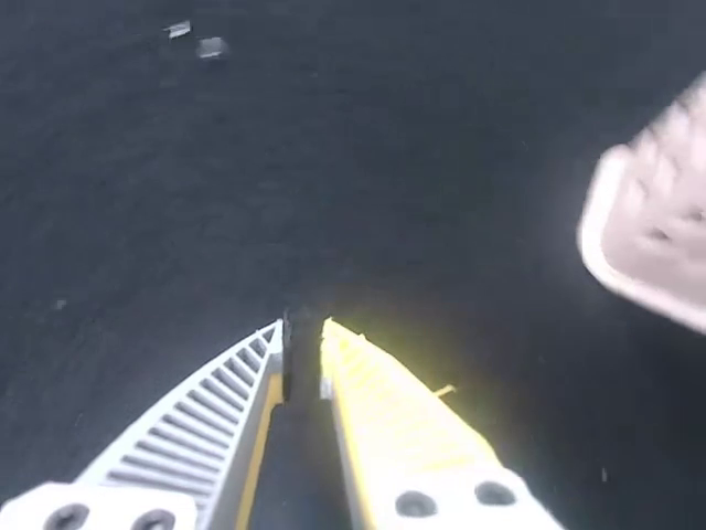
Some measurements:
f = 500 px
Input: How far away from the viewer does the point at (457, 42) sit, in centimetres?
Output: Depth: 23.6 centimetres.
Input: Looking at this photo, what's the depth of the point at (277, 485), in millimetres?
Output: Somewhere near 158 millimetres.
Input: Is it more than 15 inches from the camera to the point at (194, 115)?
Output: No
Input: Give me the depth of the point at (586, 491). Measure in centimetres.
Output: The camera is 16.5 centimetres from the point at (586, 491).
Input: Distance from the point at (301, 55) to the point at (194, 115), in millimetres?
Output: About 56 millimetres.
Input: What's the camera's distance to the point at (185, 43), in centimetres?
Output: The camera is 21.8 centimetres from the point at (185, 43).
